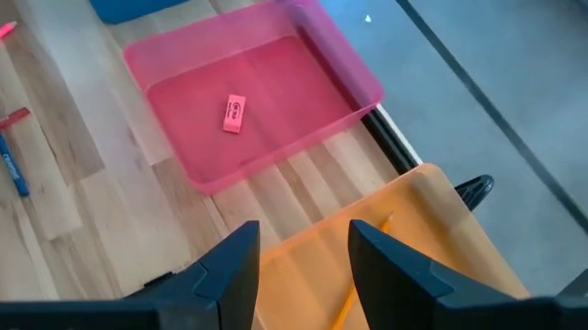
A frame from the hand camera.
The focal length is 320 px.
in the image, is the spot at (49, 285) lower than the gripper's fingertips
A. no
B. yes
B

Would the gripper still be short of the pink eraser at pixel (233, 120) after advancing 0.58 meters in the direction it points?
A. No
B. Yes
A

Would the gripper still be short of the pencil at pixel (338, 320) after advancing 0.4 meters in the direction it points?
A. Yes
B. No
B

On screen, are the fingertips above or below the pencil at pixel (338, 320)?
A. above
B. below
A

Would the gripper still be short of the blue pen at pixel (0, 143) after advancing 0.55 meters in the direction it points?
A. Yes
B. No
B

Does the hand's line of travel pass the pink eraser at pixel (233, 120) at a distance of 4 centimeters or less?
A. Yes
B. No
B

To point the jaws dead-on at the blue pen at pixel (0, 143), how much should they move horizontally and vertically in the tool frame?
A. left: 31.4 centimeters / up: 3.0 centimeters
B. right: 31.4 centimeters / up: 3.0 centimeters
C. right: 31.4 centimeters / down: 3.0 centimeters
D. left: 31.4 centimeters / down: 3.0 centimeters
D

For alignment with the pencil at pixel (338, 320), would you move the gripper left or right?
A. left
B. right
B

